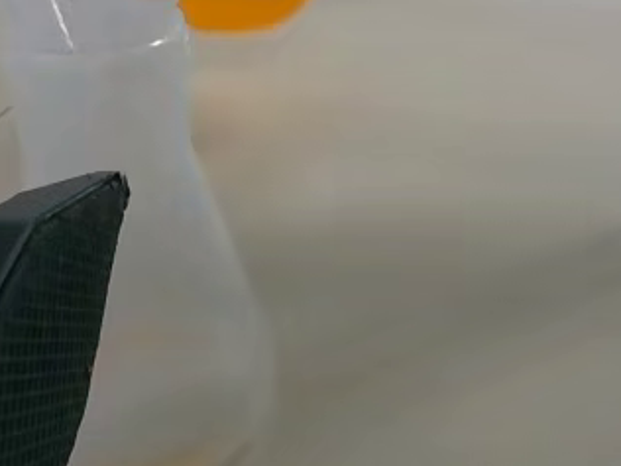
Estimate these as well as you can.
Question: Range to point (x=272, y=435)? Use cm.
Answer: 24.8 centimeters

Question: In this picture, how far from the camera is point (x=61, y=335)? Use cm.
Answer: 7.9 centimeters

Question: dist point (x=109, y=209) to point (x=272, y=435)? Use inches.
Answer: 6.6 inches

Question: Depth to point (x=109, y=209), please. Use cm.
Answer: 9.5 centimeters

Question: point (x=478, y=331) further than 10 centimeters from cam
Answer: Yes

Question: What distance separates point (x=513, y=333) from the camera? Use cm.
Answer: 28.3 centimeters

